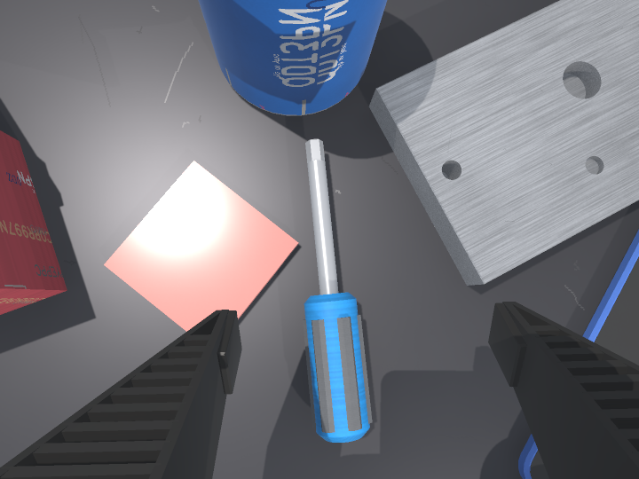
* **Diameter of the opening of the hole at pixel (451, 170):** 0.3 inches
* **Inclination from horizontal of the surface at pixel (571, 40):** 0 degrees
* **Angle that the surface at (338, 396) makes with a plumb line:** 83 degrees
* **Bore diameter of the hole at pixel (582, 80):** 0.7 inches
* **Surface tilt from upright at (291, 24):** 0 degrees
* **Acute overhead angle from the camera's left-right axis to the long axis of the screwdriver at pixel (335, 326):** 84 degrees
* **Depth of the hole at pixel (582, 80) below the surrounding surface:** 0.4 inches
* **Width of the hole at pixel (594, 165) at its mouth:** 0.3 inches
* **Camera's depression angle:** 82 degrees
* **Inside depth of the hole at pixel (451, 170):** 0.7 inches
